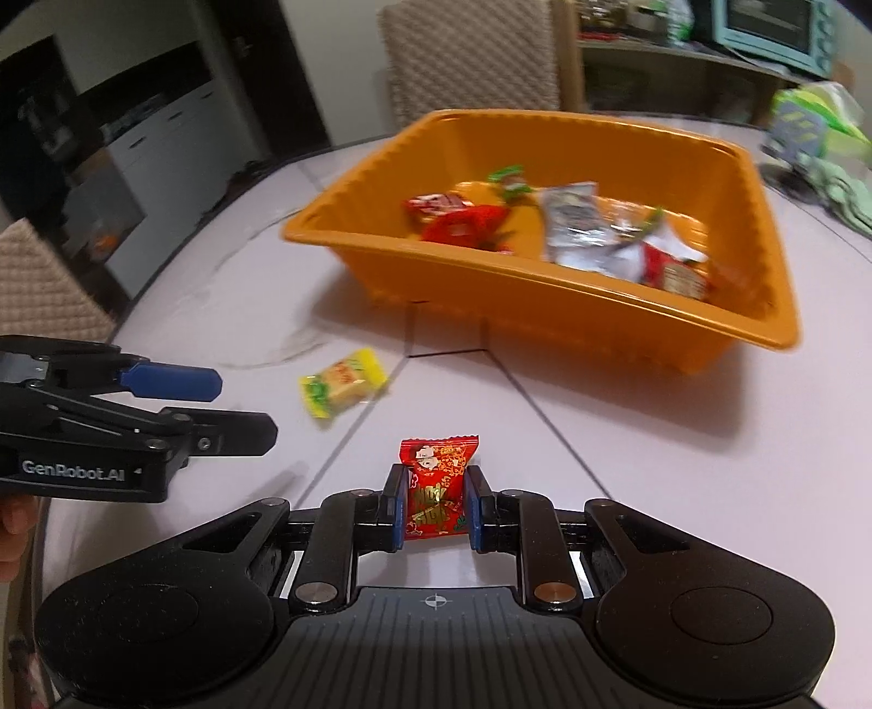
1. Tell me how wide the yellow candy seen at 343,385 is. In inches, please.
Roughly 1.0 inches
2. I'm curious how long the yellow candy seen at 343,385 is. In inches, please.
Roughly 1.9 inches
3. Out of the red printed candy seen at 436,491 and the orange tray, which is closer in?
The red printed candy
